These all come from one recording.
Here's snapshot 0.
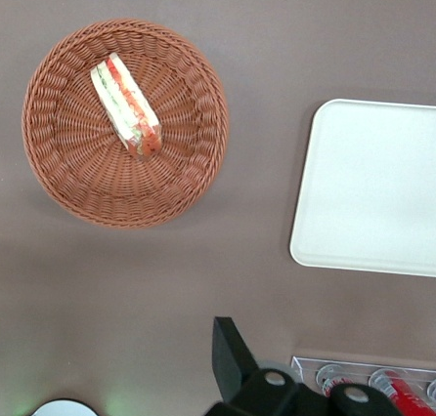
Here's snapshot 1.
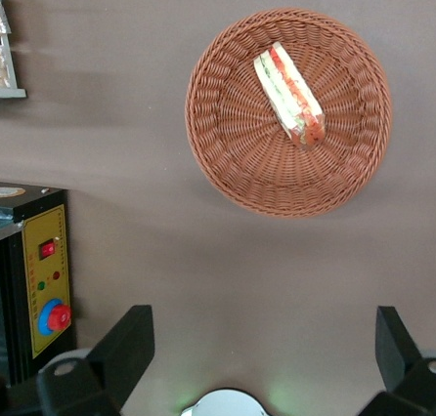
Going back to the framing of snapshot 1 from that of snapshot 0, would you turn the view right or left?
left
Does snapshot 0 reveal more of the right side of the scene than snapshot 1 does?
yes
